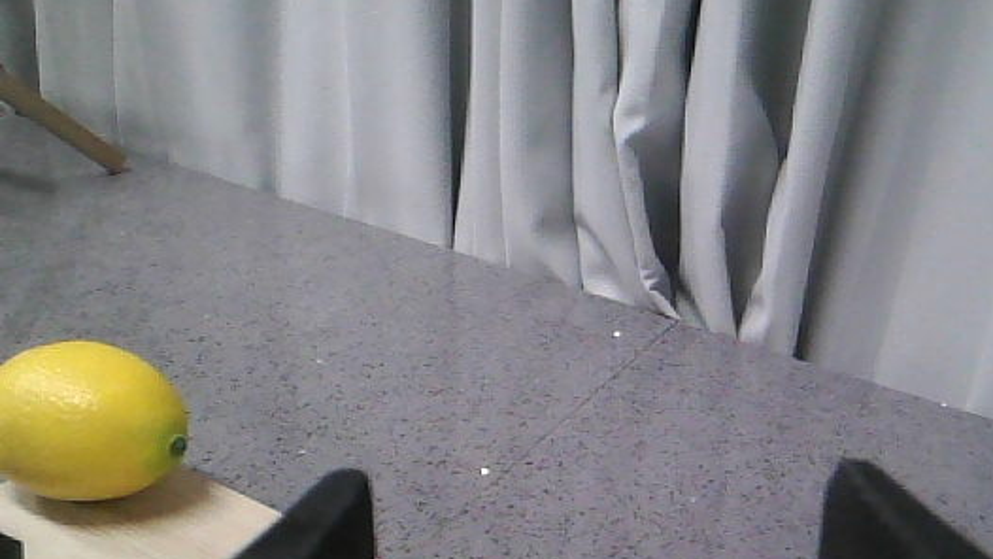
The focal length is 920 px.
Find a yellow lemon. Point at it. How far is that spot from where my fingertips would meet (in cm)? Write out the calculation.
Where the fingertips would meet: at (616, 529), depth ≈ 11.7 cm
Yellow lemon: at (95, 425), depth ≈ 36.1 cm
Ahead = object depth - fingertip depth = 36.1 - 11.7 = 24.4 cm
Right of the fingertips ≈ -20.0 cm
Down from the fingertips ≈ 2.5 cm
Straight-line distance = sqrt(ahead^2 + right^2 + down^2) = sqrt(24.4^2 + (-20.0)^2 + 2.5^2) = 31.6 cm
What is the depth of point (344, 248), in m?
0.714
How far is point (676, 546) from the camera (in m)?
0.433
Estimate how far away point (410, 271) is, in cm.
69.0
